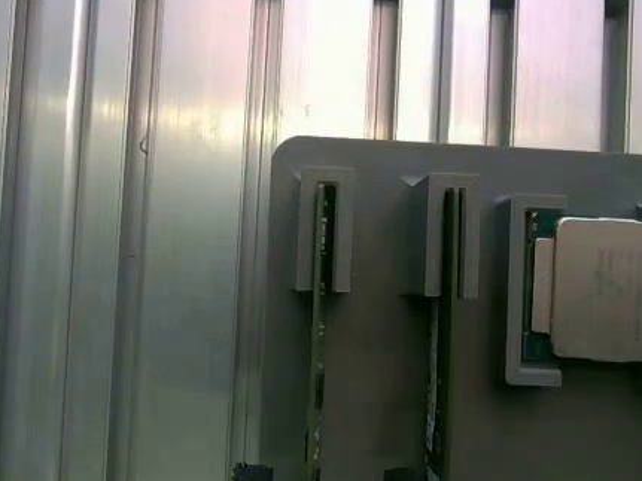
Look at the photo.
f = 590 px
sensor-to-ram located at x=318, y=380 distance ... 16.9 cm
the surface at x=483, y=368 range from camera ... 18.5 cm
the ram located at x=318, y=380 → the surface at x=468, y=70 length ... 11.5 cm
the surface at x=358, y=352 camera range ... 18.4 cm
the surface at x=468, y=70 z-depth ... 20.3 cm
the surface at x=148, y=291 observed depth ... 18.9 cm
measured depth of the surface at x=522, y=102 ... 20.2 cm
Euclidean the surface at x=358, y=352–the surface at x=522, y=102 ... 10.1 cm
